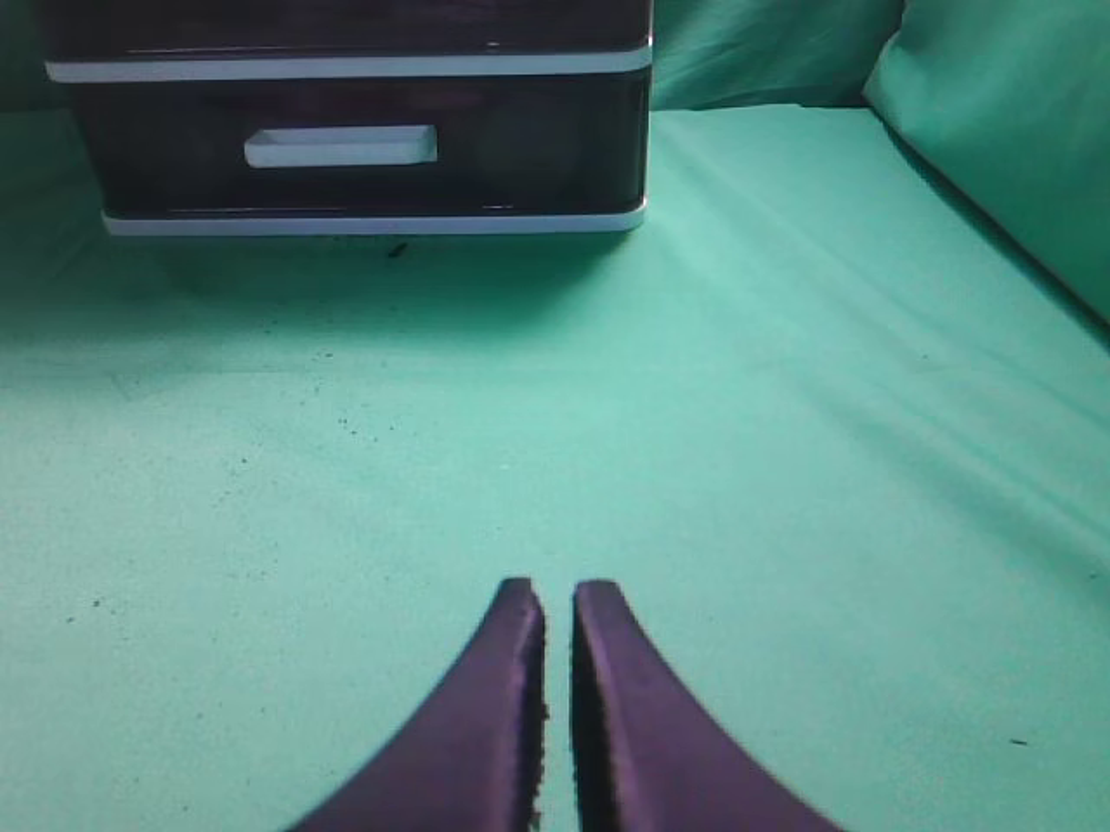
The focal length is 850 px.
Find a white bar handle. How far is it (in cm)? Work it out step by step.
Pixel: (314, 146)
Opposite edges: (245, 149), (436, 144)
Size in pixels = √((436 - 245)² + (149 - 144)²) = 191 px
True size ≈ 9.4 cm
Distance from the camera = focal length × true size / size in pixels = 850 × 9.4 / 191 = 41.8 cm
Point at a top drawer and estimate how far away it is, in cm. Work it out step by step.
Pixel: (87, 30)
Opposite edges: (44, 31), (649, 31)
Size in pixels = 649 - 44 = 605 px
True size ≈ 29.1 cm
Distance from the camera = focal length × true size / size in pixels = 850 × 29.1 / 605 = 40.9 cm
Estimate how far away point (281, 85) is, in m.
0.422
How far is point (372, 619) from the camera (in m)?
0.265
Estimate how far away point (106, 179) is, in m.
0.458
